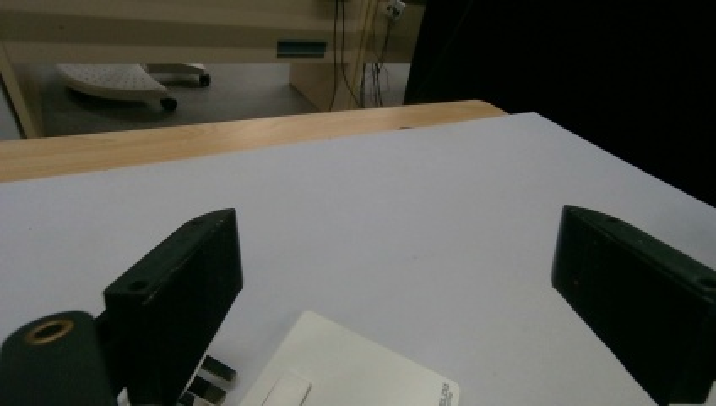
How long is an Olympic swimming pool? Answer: 50 metres
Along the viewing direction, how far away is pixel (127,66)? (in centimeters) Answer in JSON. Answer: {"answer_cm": 156.4}
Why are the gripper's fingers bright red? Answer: They aren't red; the gripper's fingers are black.
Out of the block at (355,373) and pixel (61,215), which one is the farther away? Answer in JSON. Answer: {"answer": "pixel (61,215)"}
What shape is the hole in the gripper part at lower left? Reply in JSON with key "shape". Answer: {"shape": "round"}
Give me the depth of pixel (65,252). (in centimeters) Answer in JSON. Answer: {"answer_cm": 21.3}
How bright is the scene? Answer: Fairly dim
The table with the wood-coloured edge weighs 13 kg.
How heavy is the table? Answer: 13 kg
